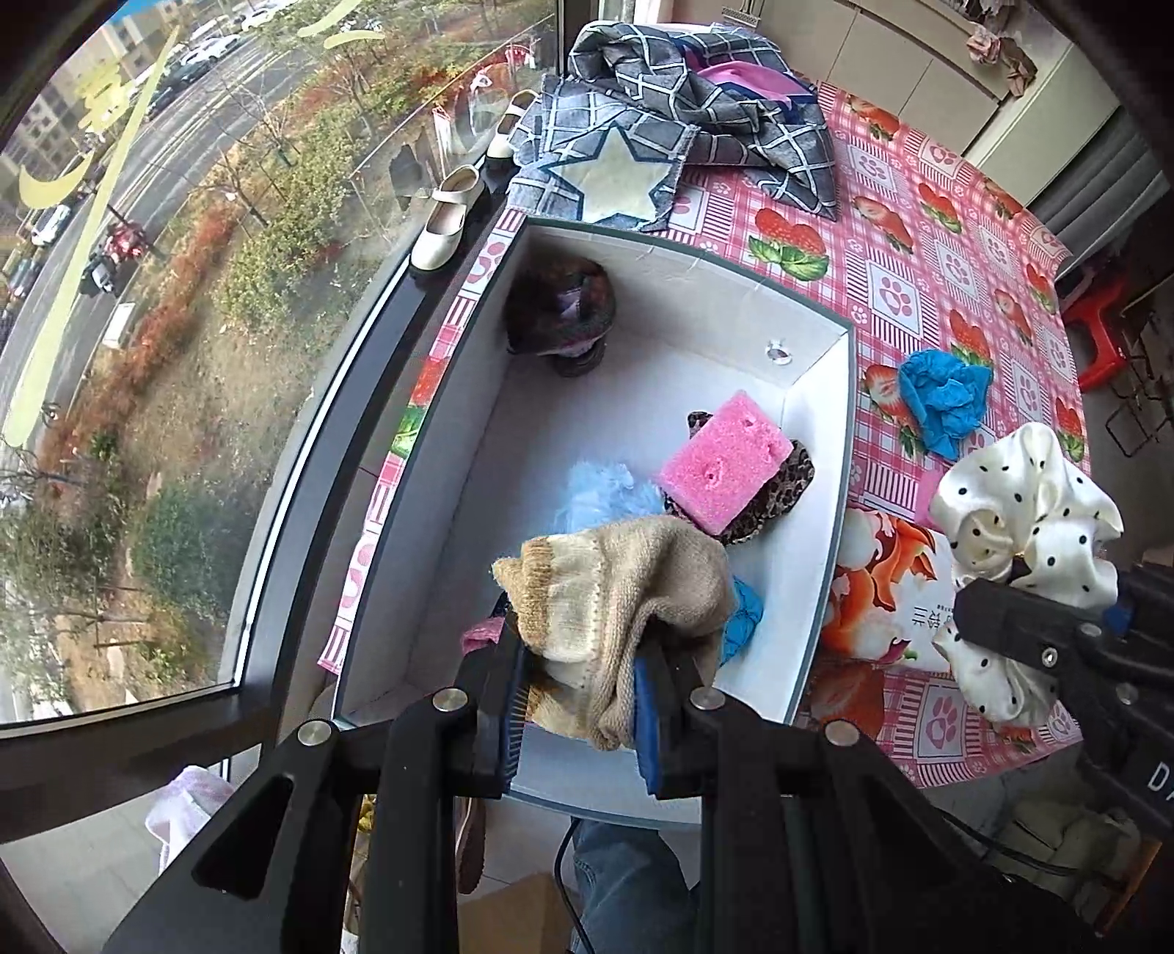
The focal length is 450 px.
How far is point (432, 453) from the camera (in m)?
0.213
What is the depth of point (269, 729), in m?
0.595
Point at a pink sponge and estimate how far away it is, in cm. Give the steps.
Location: (715, 475)
Opposite edges: (696, 434), (756, 492)
Size in pixels = sqrt((756 - 696)**2 + (492 - 434)**2) = 83 px
Physical size ~ 4.5 cm
Depth = focal length * physical size / size in pixels = 450 * 4.5 / 83 = 24.4 cm
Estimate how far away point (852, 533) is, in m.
0.226
